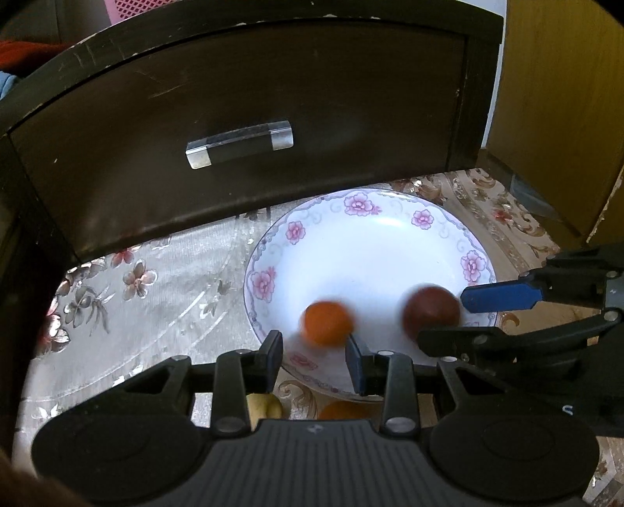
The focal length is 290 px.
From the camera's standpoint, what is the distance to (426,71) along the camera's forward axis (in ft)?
0.700

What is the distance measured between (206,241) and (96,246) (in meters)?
0.144

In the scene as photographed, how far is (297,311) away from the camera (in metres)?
0.213

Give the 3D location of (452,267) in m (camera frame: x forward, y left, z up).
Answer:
(0.217, -0.113, 0.002)

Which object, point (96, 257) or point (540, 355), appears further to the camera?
point (96, 257)

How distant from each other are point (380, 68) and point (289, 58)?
0.268 feet

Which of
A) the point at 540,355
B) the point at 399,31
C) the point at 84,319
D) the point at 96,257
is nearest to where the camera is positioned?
the point at 540,355

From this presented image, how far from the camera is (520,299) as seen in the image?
0.456 ft

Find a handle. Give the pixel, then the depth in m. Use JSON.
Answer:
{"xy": [240, 145], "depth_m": 0.220}

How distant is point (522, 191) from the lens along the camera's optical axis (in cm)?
66.2

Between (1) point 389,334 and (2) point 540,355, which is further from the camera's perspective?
(1) point 389,334

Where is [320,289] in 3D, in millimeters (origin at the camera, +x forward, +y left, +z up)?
(225, -5, -15)

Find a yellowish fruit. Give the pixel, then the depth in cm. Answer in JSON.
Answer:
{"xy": [265, 408], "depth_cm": 15.9}

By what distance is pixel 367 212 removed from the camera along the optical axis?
25.7 cm

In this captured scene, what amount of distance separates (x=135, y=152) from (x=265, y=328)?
0.633 ft

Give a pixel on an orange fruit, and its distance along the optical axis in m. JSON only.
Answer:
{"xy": [328, 323], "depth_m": 0.198}

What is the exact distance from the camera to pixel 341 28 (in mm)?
173

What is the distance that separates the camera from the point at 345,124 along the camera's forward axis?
0.801 feet

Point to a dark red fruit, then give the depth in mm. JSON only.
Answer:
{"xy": [431, 312], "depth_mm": 173}

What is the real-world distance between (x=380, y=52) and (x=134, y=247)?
30.7 centimetres

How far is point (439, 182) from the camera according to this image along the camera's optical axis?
29.8 cm
